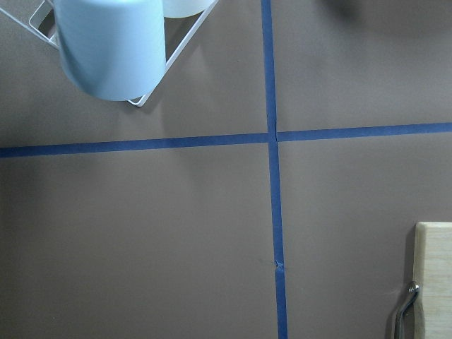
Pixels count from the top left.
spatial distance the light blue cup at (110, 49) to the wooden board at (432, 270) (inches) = 14
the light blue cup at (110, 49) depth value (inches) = 8
